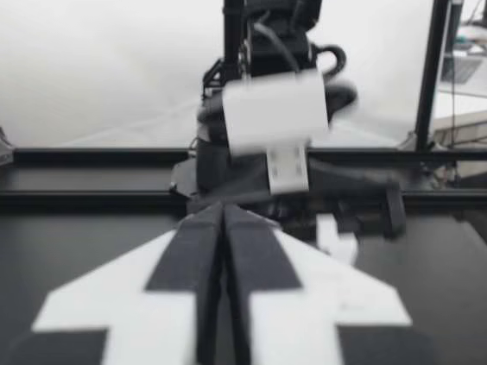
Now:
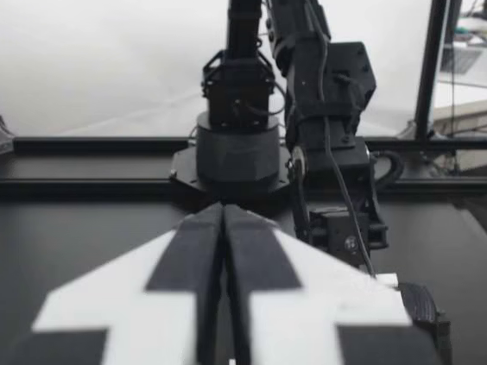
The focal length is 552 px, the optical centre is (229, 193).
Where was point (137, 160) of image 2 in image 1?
[137, 172]
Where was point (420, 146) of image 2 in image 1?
[420, 157]
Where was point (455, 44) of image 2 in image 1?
[455, 53]
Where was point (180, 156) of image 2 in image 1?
[180, 168]
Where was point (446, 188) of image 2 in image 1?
[447, 200]
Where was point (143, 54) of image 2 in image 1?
[143, 65]
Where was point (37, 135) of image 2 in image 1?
[37, 146]
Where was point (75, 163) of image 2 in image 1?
[75, 174]
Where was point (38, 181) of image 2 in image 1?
[37, 193]
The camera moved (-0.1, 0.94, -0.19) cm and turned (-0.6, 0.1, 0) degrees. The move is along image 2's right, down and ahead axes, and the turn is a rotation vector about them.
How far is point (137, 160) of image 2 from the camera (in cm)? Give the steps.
Match in image 1: (137, 172)
Lens distortion: small
Without the rotation = (137, 172) rotated by (0.6, -0.1, 0) degrees = (136, 166)
Disparity in y = 166 - 160 = 6 px, too small to triangulate
Estimated depth ≈ 87.8 cm
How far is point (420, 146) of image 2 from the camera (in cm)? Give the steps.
Match in image 1: (420, 157)
Lens distortion: small
Without the rotation = (420, 157) rotated by (0.6, -0.1, 0) degrees = (419, 151)
Disparity in y = 151 - 146 = 5 px, too small to triangulate
Estimated depth ≈ 91.3 cm
